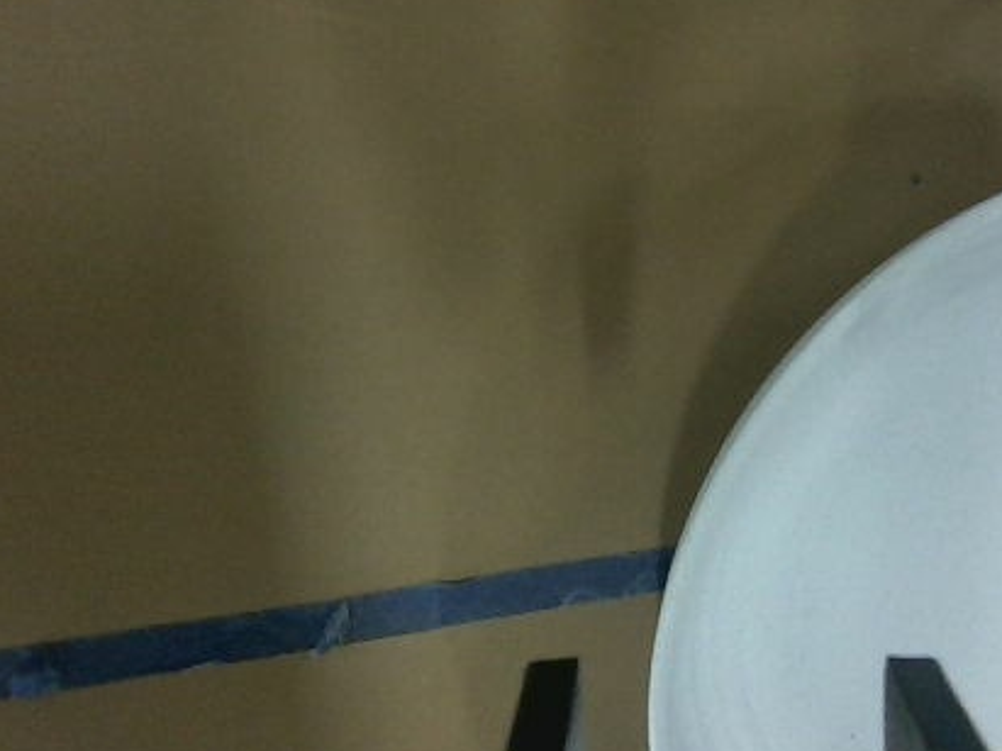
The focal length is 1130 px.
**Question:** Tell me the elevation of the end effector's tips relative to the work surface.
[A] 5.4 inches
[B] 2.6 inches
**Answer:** B

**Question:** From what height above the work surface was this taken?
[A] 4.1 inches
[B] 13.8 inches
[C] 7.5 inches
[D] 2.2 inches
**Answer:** C

